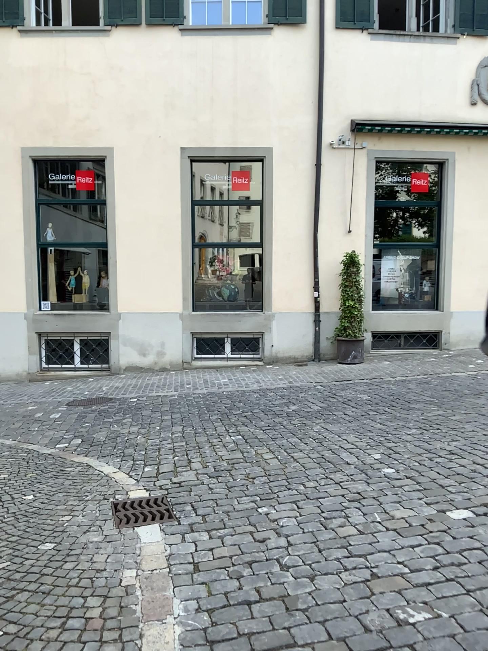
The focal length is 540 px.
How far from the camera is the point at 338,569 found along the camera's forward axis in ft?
8.98

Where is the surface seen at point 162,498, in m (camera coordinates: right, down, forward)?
(-0.59, 1.25, 3.88)

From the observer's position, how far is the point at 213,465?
15.2ft

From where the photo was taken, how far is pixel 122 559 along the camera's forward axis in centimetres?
299

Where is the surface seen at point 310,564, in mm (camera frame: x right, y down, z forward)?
(338, 1253, 2814)

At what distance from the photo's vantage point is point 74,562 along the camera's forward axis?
9.75 ft

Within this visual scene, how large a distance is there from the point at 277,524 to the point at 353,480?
2.94 feet

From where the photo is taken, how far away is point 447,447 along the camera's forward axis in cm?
459

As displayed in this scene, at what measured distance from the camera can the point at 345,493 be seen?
3766 mm

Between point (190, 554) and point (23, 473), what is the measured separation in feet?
7.18

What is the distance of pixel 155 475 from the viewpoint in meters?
4.42

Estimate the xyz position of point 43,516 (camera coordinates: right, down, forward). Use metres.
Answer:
(-1.35, 1.29, 3.62)

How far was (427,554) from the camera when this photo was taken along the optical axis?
2816 millimetres

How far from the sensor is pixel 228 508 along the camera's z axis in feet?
12.0
